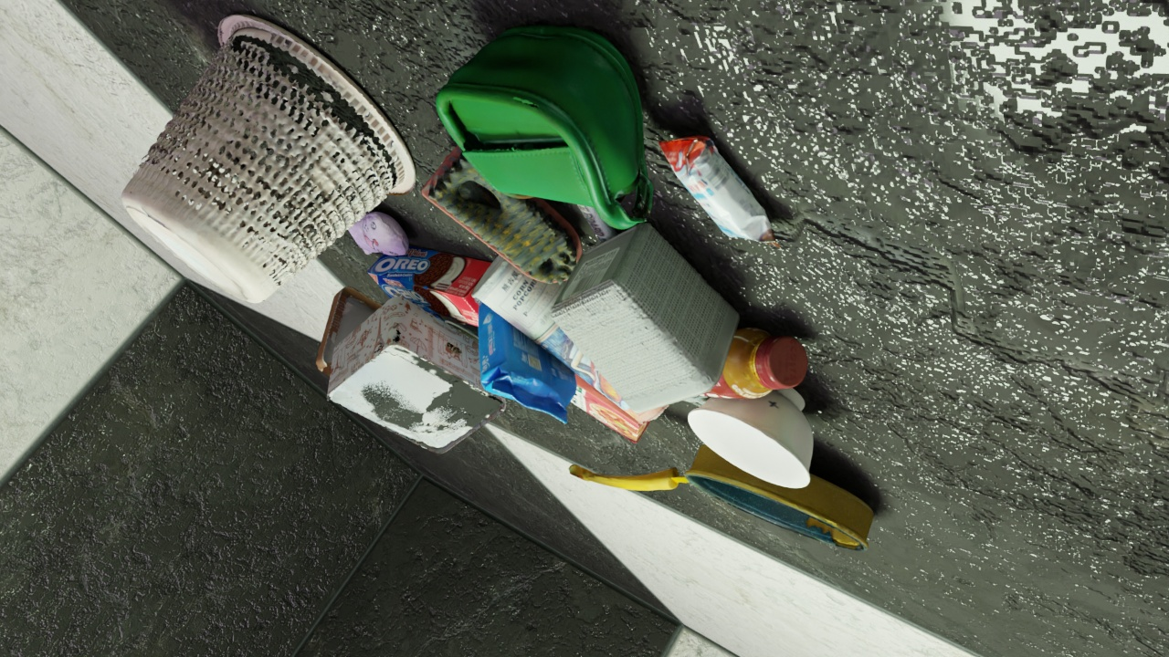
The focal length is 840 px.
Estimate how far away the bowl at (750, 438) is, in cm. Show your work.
Opposite edges: (692, 430), (812, 431)
True span ≈ 10.7 cm
Span in pixels = sqrt((812 - 692)^2 + (431 - 430)^2) = 120 px
Distance from the camera = focal length * true span / span in pixels = 840 * 10.7 / 120 = 74.9 cm
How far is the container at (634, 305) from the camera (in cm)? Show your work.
Opposite edges: (582, 256), (712, 388)
True span ≈ 14.4 cm
Span in pixels = sqrt((712 - 582)^2 + (388 - 256)^2) = 185 px
Distance from the camera = focal length * true span / span in pixels = 840 * 14.4 / 185 = 65.4 cm
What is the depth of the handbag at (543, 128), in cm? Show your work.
Opposite edges: (438, 116), (643, 116)
True span ≈ 12.9 cm
Span in pixels = 643 - 438 = 205 px
Distance from the camera = focal length * true span / span in pixels = 840 * 12.9 / 205 = 52.9 cm
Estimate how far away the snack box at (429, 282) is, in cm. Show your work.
Opposite edges: (367, 270), (472, 292)
True span ≈ 12.5 cm
Span in pixels = sqrt((472 - 367)^2 + (292 - 270)^2) = 107 px
Distance from the camera = focal length * true span / span in pixels = 840 * 12.5 / 107 = 98.1 cm
